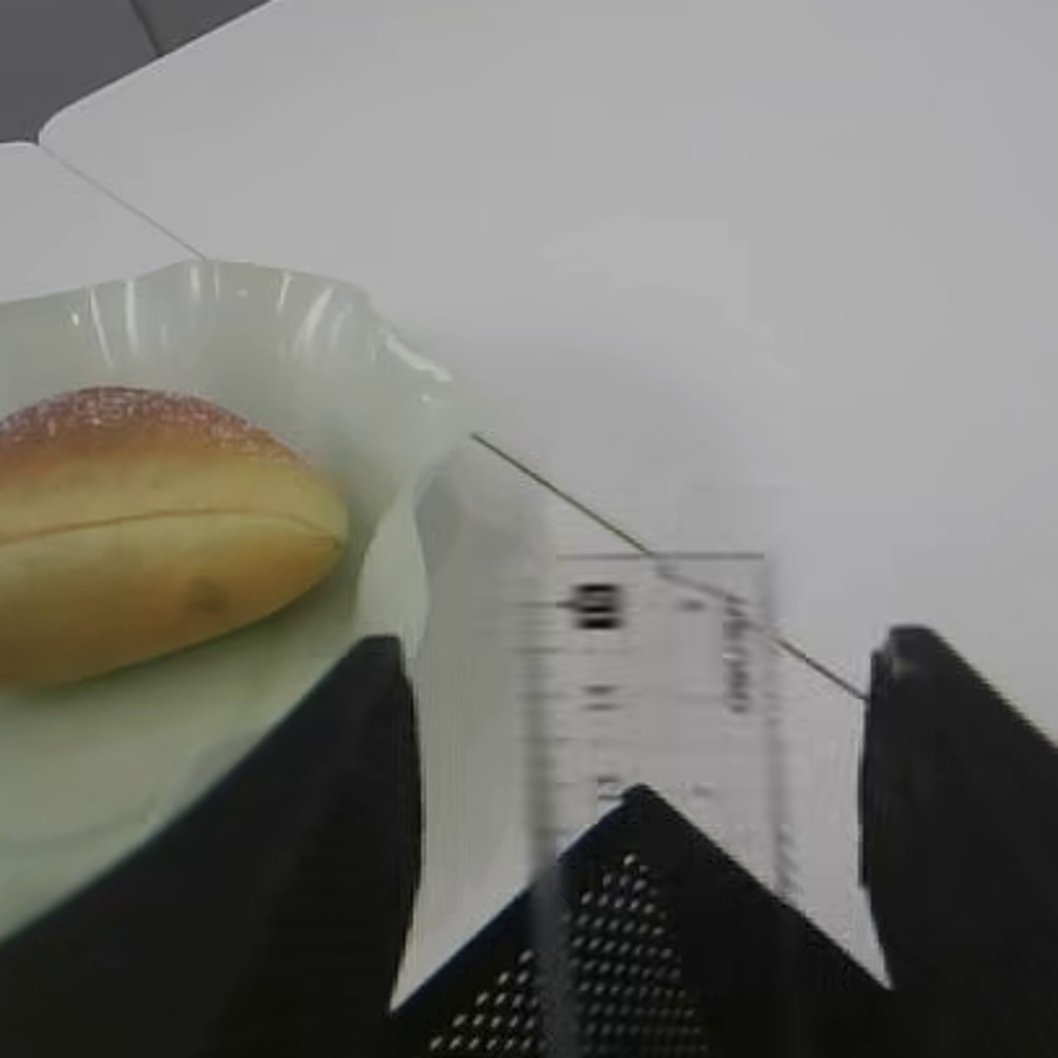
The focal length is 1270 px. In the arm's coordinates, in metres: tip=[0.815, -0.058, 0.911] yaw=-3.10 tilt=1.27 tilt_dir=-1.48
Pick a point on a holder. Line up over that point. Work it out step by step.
Holder: pixel (666, 970)
Spot straight below the gripper: (687, 876)
Offset right in the image ~ -0.006 m
Offset up in the image ~ 0.000 m
Image right, in the arm's axes = (cos(yaw), sin(yaw)) = (cos(-3.10), sin(-3.10)) = (-0.999, -0.042)
Image up, in the arm's axes = (-sin(yaw), cos(yaw)) = (0.042, -0.999)
Move = offset right * image right + offset up * image up = -0.006 * (-0.999, -0.042) + 0.000 * (0.042, -0.999) = (0.006, 0.000) m
Target = tip + move = (0.815, -0.058) + (0.006, 0.000) = (0.821, -0.058) m
Length of the move = sqrt(0.006**2 + 0.000**2) = 0.006 m
Lined up to begin with (within 0.02 m)? 0.006 < 0.02, so yes
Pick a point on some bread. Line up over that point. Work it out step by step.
Bread: pixel (97, 531)
Spot straight below the gripper: (687, 876)
Offset right in the image ~ -0.140 m
Offset up in the image ~ 0.132 m
Image right, in the arm's axes = (cos(yaw), sin(yaw)) = (cos(-3.10), sin(-3.10)) = (-0.999, -0.042)
Image up, in the arm's axes = (-sin(yaw), cos(yaw)) = (0.042, -0.999)
Move = offset right * image right + offset up * image up = -0.140 * (-0.999, -0.042) + 0.132 * (0.042, -0.999) = (0.145, -0.126) m
Target = tip + move = (0.815, -0.058) + (0.145, -0.126) = (0.960, -0.184) m
Length of the move = sqrt(0.145**2 + (-0.126)**2) = 0.192 m
Lined up to begin with (within 0.02 m)? 0.192 >= 0.02, so no
